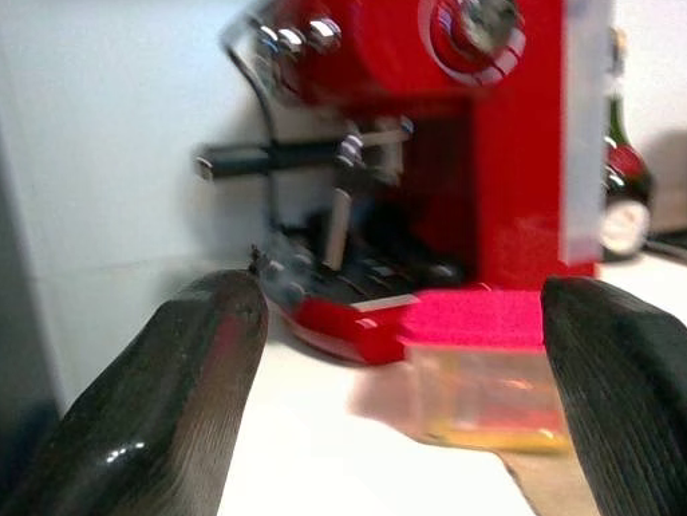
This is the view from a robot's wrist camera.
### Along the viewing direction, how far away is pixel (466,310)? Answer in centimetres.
about 31.0 cm

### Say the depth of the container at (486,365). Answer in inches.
about 10.8 in

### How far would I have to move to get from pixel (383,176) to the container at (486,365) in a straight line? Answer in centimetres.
about 23.1 cm

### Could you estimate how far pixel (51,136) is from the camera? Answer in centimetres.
about 52.0 cm

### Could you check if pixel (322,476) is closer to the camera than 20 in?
yes

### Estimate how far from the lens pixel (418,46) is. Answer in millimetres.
about 350 mm

